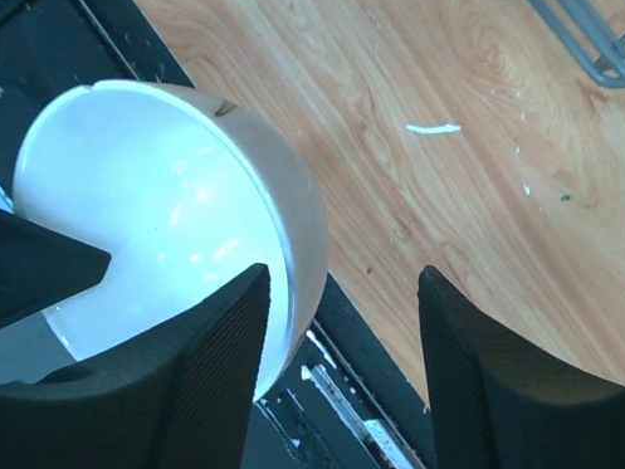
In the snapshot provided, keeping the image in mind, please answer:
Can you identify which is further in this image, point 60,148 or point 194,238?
point 194,238

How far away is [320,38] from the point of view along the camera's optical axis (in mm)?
335

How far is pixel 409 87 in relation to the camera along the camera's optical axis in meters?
0.332

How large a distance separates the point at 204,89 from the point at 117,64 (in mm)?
60

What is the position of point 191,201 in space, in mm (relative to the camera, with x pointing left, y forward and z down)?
(49, 228, -14)

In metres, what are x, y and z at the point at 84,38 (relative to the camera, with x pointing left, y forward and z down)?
(0.147, 0.359, -0.128)

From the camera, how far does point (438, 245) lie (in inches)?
13.80

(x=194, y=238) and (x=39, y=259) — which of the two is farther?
(x=194, y=238)

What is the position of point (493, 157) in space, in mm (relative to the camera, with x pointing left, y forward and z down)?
(-115, 333, -49)

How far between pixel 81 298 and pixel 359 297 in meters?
0.190

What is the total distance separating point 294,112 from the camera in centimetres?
34.7

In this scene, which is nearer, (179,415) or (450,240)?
(179,415)

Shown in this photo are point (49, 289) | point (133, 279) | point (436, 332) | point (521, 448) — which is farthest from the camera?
point (133, 279)

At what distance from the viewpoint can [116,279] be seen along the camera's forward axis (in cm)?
22.8

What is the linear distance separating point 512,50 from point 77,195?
256 mm

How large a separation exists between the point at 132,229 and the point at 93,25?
0.199m

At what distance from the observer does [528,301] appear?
13.71 inches

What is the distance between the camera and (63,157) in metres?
0.196

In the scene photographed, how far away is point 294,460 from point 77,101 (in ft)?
1.000

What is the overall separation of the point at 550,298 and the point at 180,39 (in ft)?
0.963

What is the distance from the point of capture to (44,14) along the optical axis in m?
0.358

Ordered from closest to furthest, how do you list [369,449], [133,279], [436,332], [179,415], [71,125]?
[179,415]
[436,332]
[71,125]
[133,279]
[369,449]

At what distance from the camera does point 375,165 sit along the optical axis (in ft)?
1.135
